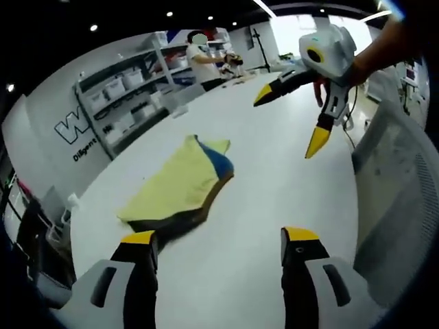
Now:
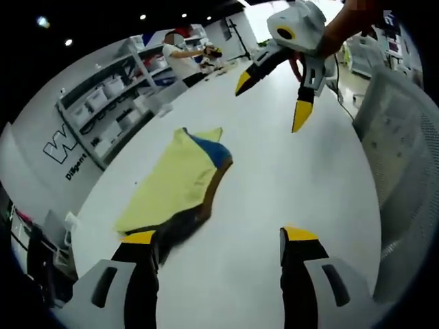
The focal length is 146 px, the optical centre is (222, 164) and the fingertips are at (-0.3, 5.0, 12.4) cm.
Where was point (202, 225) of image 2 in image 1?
[198, 226]
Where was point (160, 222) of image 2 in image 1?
[162, 218]
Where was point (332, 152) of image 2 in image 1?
[326, 176]
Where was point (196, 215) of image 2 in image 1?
[194, 217]
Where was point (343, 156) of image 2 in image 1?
[336, 180]
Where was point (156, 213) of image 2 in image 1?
[159, 209]
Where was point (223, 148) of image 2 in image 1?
[227, 161]
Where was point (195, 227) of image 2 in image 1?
[192, 227]
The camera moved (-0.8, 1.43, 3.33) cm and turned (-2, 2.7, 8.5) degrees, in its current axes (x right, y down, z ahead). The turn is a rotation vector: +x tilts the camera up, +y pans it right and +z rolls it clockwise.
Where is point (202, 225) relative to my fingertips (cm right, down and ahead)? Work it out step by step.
Match in image 1: (198, 226)
Lens distortion: small
With the camera's turn undone = (198, 226) rotated by (2, -2.7, -8.5) degrees = (200, 224)
Shift in x = 200 - 202 = -2 px, too small to triangulate
Estimated depth ≈ 22.2 cm
Right of the camera ≈ -3.3 cm
Down from the camera ≈ 10.1 cm
From the fingertips = (right, down, depth) - fingertips = (-3.3, 10.1, 22.2) - (-0.3, 5.0, 12.4) = (-3.0, 5.1, 9.8) cm
Between the fingers? no
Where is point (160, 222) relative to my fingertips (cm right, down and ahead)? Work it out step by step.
Match in image 1: (162, 218)
Lens distortion: too large to triangulate
Estimated depth ≈ 24.7 cm
Right of the camera ≈ -11.8 cm
Down from the camera ≈ 11.2 cm
From the fingertips = (right, down, depth) - fingertips = (-11.8, 11.2, 24.7) - (-0.3, 5.0, 12.4) = (-11.5, 6.2, 12.3) cm
Between the fingers? no
